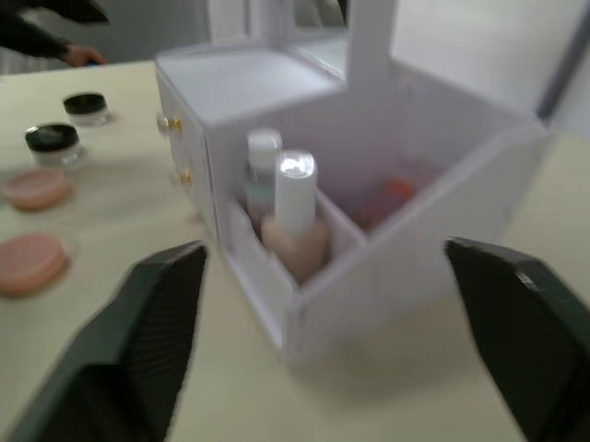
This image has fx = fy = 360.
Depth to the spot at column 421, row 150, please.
31.0 centimeters
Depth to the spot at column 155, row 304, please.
6.6 centimeters
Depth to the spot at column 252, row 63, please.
34.0 centimeters
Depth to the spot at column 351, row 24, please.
24.7 centimeters
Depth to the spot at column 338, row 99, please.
27.9 centimeters
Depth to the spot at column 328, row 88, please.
27.9 centimeters
